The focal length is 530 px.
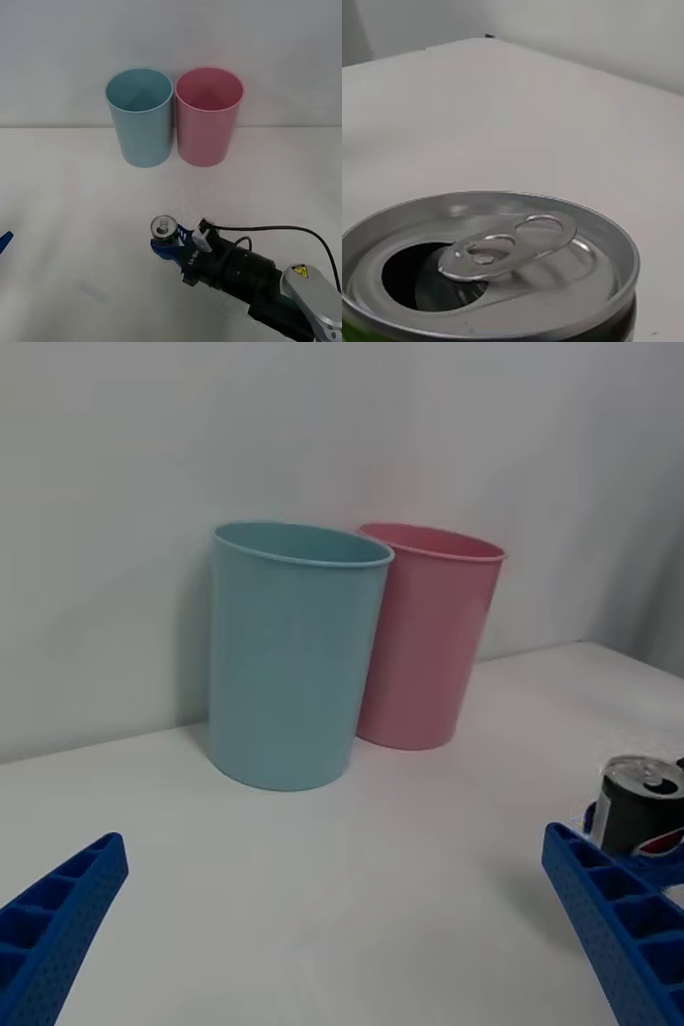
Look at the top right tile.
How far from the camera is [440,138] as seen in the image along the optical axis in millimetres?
504

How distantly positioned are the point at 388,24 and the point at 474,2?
16.53 inches

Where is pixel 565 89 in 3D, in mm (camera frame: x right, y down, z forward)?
(58, -89, 607)

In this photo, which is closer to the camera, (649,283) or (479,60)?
(649,283)

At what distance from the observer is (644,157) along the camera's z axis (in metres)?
0.445

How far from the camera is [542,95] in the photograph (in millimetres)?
597

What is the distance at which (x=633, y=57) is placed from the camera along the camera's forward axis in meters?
0.629

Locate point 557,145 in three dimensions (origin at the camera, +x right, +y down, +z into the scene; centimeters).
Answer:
(3.9, -2.2, 47.5)

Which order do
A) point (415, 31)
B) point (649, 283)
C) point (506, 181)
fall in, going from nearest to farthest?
1. point (649, 283)
2. point (506, 181)
3. point (415, 31)

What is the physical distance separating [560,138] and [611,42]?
21.8 centimetres

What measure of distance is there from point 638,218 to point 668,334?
110 millimetres

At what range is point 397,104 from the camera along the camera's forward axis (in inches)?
23.60

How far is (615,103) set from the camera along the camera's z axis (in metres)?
0.561

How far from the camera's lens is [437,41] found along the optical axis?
3.452ft

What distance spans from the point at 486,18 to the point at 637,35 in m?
0.330

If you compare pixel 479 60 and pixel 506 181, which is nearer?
pixel 506 181

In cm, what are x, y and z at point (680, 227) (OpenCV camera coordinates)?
(10.8, 3.7, 34.8)

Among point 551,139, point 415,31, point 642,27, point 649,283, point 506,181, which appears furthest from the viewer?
point 415,31

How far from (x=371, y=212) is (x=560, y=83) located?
320 mm

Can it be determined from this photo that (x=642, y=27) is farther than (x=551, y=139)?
Yes

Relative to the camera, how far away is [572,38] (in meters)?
0.709

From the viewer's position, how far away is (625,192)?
393mm

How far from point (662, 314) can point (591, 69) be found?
1.443ft
